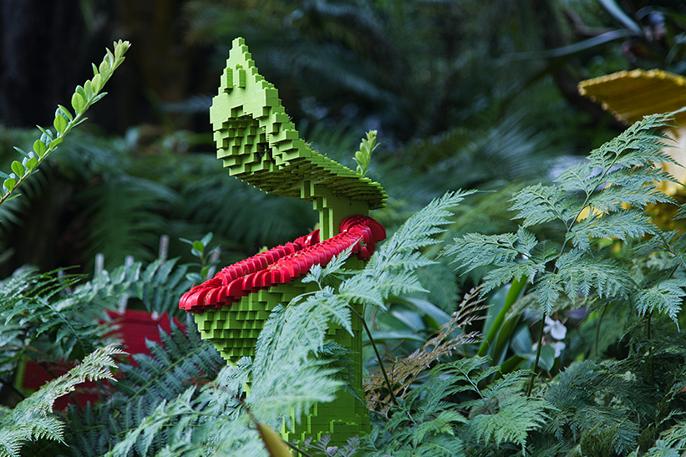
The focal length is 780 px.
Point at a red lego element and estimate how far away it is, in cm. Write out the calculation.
Position in the image: (284, 263)
Endpoints: (179, 305), (381, 226)
Span in the image = √((381 − 179)² + (305 − 226)²) = 217 px
True span ≈ 26.9 cm
Distance from the camera = focal length × true span / span in the image = 780 × 26.9 / 217 = 96.7 cm
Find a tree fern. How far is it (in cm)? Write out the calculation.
Position in the image: (567, 210)
Endpoints: (487, 287), (668, 122)
Span in the image = √((668 − 487)² + (287 − 122)²) = 245 px
True span ≈ 30.3 cm
Distance from the camera = focal length × true span / span in the image = 780 × 30.3 / 245 = 96.5 cm
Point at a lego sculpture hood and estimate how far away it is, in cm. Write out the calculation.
Position in the image: (275, 141)
Endpoints: (220, 89), (363, 211)
Span in the image = √((363 − 220)² + (211 − 89)²) = 188 px
True span ≈ 23.7 cm
Distance from the camera = focal length × true span / span in the image = 780 × 23.7 / 188 = 98.3 cm
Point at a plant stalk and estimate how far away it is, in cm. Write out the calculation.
Position in the image: (378, 357)
Endpoints: (351, 307), (396, 404)
Span in the image = √((396 − 351)² + (404 − 307)²) = 107 px
True span ≈ 13.0 cm
Distance from the camera = focal length × true span / span in the image = 780 × 13.0 / 107 = 94.8 cm
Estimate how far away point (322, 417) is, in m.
0.954
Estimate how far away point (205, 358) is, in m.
1.192
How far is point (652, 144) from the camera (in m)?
0.972
